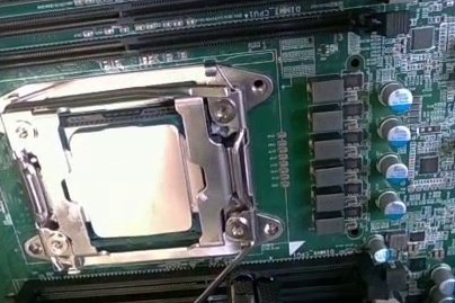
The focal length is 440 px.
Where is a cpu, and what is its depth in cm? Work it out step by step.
Location: (132, 179)
Edge pixels: (69, 189), (186, 174)
Apparent size = √((186 - 69)² + (189 - 174)²) = 118 px
True size ≈ 4.3 cm
Depth = focal length × true size / apparent size = 440 × 4.3 / 118 = 16.0 cm
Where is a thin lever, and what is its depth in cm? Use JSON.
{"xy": [205, 293], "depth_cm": 17.6}
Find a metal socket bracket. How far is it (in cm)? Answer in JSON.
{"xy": [224, 159], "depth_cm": 15.3}
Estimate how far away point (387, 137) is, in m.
0.15
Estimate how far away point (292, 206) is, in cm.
16.7
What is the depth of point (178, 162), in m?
0.15
